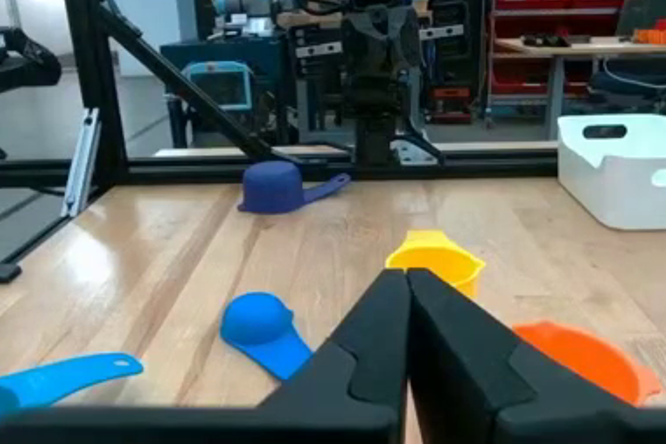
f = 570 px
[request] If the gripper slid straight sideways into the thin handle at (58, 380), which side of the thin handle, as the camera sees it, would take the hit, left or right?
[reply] Right
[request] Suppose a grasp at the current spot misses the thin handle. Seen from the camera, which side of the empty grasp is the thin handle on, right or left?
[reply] Left
